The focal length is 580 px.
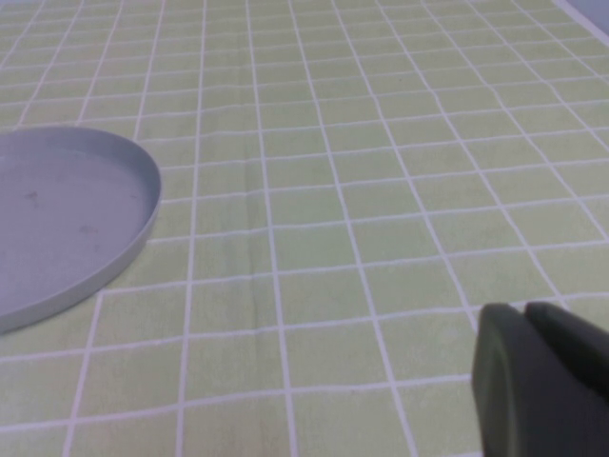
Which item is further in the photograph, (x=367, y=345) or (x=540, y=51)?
(x=540, y=51)

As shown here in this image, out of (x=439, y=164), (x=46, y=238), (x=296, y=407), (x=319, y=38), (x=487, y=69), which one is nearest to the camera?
(x=296, y=407)

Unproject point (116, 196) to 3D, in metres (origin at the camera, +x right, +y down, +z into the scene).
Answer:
(-0.128, -0.030, 0.398)

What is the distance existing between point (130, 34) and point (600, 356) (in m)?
0.641

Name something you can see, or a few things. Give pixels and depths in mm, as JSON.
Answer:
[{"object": "grey-blue plate", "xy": [57, 220], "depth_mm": 381}]

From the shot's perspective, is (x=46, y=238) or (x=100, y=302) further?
(x=46, y=238)

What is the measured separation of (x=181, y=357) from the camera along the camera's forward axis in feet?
0.973

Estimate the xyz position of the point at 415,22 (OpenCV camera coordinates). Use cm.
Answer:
(12.2, -23.7, 63.0)

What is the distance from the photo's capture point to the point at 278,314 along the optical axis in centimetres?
31.6

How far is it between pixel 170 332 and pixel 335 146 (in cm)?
20.7

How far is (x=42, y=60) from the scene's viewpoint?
1.950ft

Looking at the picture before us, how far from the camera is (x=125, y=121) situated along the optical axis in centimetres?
49.0

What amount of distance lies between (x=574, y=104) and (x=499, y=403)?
0.448 metres

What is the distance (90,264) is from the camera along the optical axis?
0.348m

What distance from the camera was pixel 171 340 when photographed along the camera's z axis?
0.305m

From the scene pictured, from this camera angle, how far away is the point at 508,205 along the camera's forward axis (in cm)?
38.4

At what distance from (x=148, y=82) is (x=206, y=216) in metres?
0.223

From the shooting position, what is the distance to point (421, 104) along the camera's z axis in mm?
492
